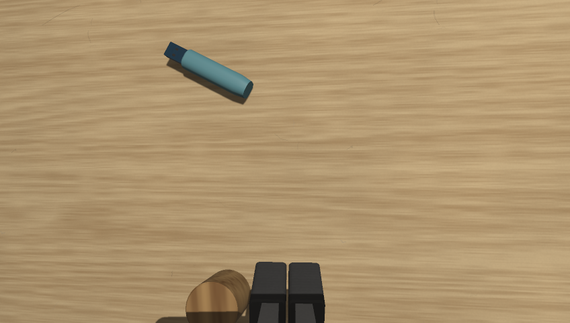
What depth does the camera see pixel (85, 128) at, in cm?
20.7
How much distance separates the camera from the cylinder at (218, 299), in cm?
16.0
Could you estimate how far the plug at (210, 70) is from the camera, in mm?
187
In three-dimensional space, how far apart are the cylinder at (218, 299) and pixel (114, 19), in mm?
170
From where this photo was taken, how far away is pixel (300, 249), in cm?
18.4
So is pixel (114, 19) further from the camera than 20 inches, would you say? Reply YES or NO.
NO
